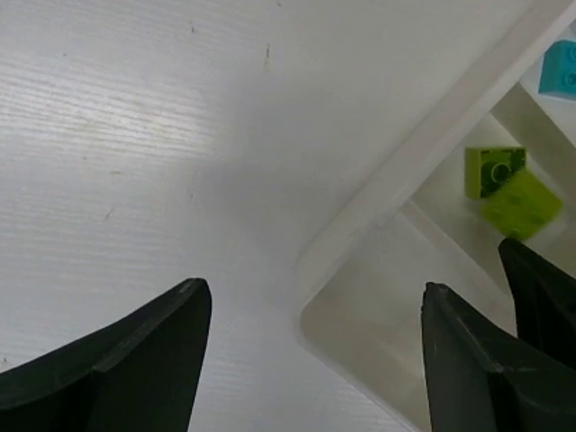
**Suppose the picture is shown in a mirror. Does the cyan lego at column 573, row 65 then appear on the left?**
Yes

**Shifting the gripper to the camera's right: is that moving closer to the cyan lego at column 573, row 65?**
Yes

